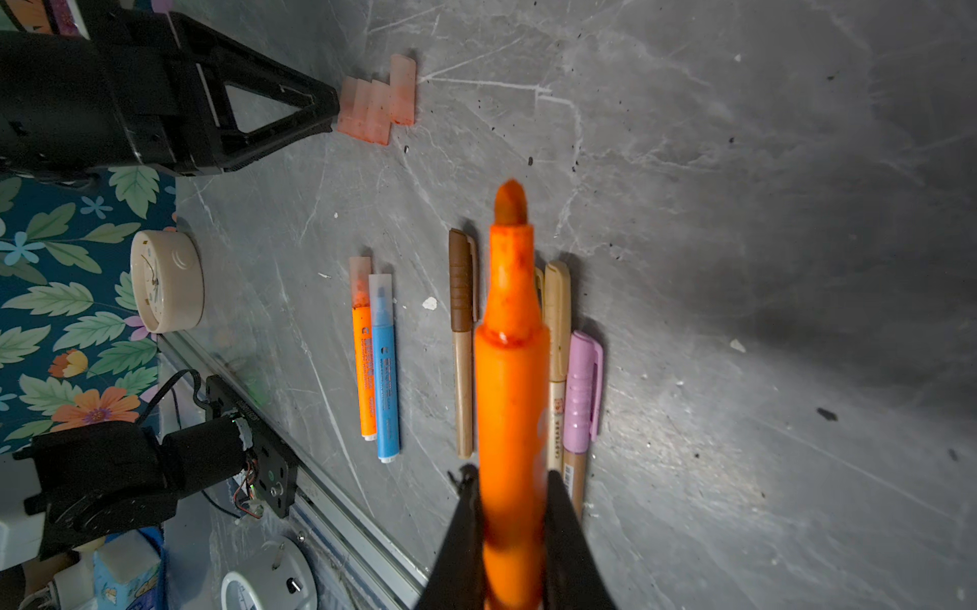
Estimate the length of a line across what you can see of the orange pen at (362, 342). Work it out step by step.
Physical span ≈ 13.0 cm
Edges: (360, 256), (366, 439)
Span in pixels = √((366 − 360)² + (439 − 256)²) = 183 px
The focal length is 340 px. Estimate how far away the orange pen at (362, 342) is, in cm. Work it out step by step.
Distance = focal length × physical span ÷ span in pixels = 340 × 13.0 ÷ 183 = 24.2 cm
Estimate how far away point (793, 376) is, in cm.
13.6
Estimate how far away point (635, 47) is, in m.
0.154
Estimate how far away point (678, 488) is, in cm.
16.2
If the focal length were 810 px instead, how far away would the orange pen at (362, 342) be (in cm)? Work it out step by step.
Distance = focal length × physical span ÷ span in pixels = 810 × 13.0 ÷ 183 = 57.5 cm
